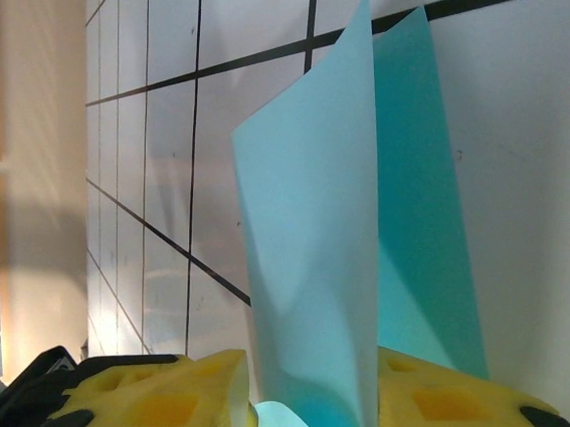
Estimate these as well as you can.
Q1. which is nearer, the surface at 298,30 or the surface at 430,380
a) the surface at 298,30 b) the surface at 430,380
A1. b

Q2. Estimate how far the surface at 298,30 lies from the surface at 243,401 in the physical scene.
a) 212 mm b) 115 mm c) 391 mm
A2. b

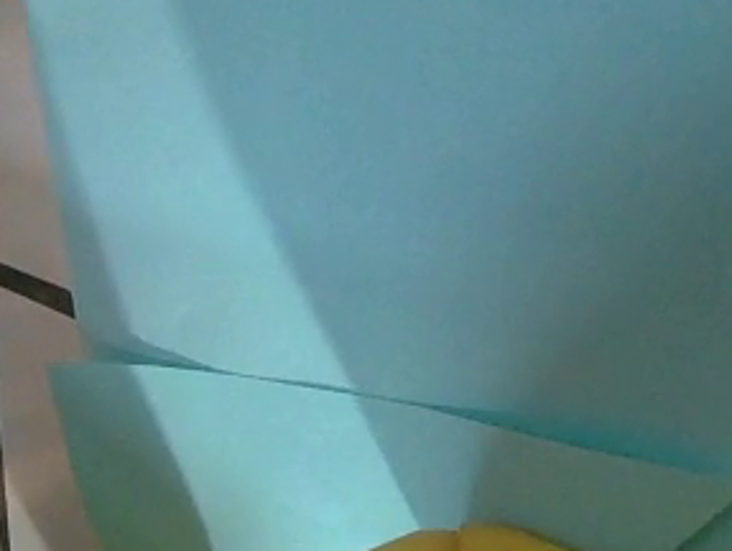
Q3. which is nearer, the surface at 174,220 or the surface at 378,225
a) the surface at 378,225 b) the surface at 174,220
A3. a

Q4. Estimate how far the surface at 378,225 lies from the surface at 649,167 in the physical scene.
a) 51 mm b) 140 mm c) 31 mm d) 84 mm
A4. c

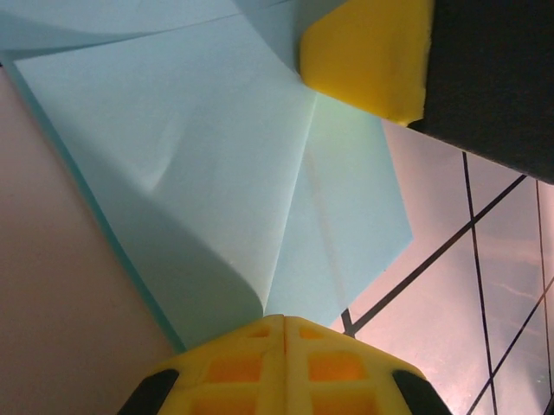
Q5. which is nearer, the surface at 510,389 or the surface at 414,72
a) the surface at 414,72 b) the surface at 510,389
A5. a

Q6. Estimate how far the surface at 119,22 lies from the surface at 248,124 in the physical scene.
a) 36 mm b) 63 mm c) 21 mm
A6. a

